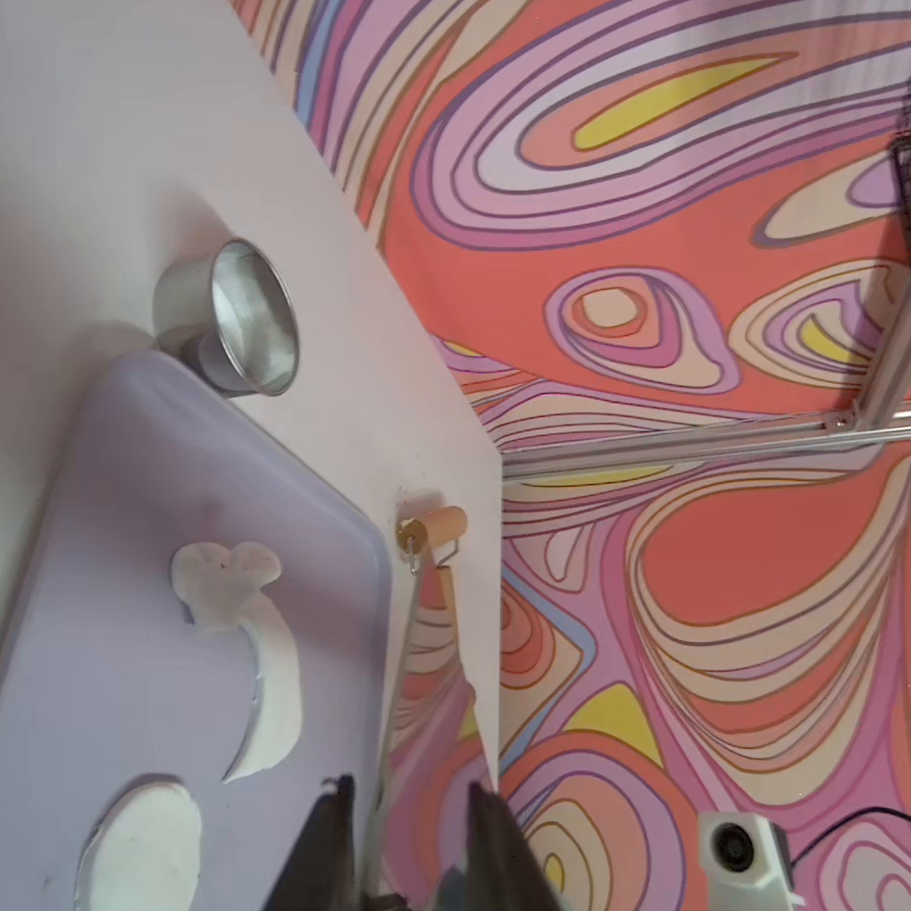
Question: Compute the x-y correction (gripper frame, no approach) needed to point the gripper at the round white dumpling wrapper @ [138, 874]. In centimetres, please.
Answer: Left by 10.8 centimetres; down by 15.1 centimetres.

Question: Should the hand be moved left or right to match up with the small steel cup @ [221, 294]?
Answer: Left.

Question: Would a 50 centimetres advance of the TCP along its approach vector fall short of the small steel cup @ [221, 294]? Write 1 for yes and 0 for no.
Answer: 0

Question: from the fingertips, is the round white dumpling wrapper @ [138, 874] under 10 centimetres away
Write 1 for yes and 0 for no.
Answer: 0

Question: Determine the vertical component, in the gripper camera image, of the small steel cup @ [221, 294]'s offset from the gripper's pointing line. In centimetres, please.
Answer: Up by 3.5 centimetres.

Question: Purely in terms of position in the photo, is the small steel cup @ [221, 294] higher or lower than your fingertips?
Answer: Higher.

